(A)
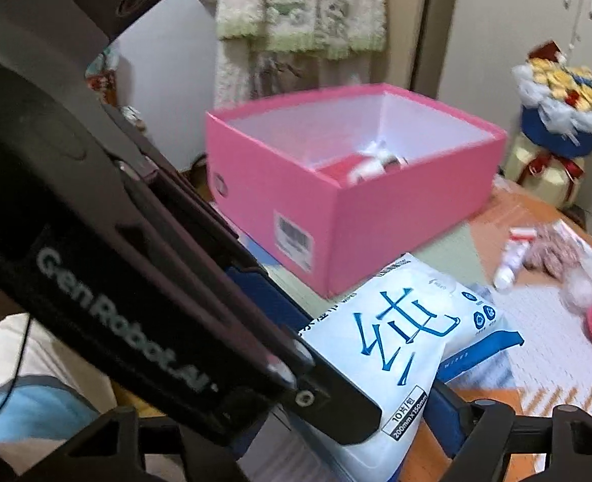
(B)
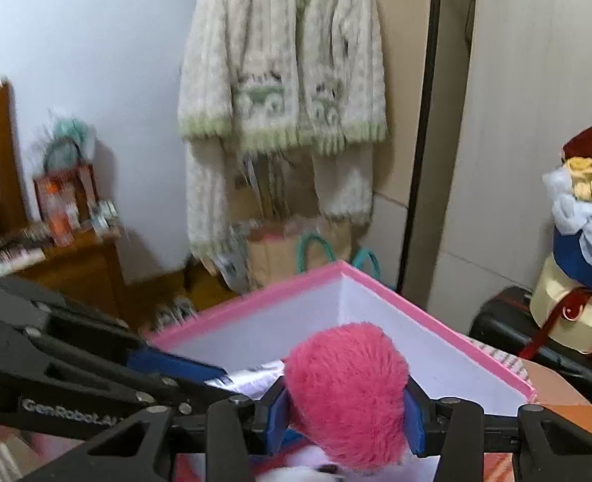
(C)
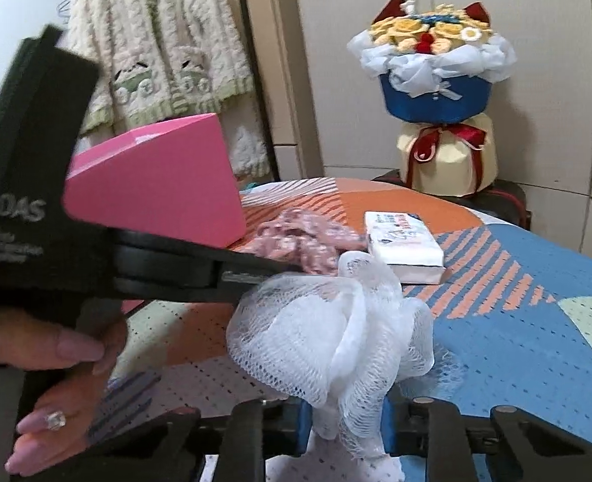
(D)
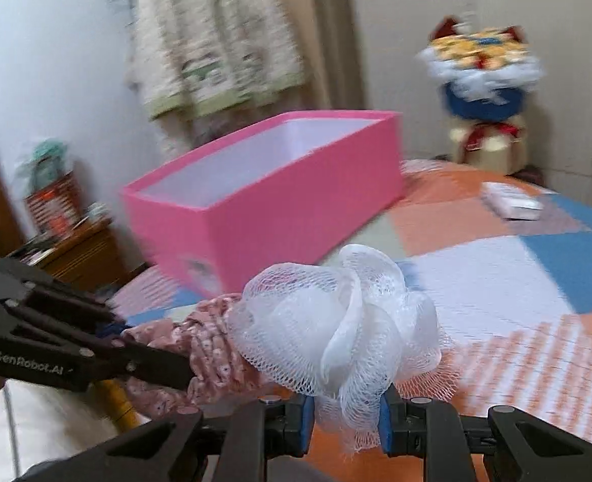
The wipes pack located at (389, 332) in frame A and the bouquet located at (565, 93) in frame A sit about 30.1 inches from each other.
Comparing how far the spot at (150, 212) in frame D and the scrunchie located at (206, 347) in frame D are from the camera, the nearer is the scrunchie located at (206, 347) in frame D.
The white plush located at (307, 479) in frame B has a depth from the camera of 7.4 inches.
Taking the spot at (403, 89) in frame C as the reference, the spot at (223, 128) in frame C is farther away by 27.3 inches.
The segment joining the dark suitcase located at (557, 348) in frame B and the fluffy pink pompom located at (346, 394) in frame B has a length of 26.3 inches.
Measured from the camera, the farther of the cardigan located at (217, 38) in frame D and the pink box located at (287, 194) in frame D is the cardigan.
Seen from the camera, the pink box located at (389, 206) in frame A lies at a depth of 11.7 inches.
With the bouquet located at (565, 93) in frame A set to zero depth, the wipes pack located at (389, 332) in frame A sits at -17.7 inches.
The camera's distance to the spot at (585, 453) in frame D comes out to 1.9 inches.
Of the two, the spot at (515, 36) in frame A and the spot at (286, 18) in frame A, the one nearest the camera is the spot at (515, 36) in frame A.
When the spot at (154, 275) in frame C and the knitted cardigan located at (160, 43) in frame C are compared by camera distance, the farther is the knitted cardigan located at (160, 43) in frame C.
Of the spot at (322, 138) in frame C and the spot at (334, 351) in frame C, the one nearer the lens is the spot at (334, 351) in frame C.
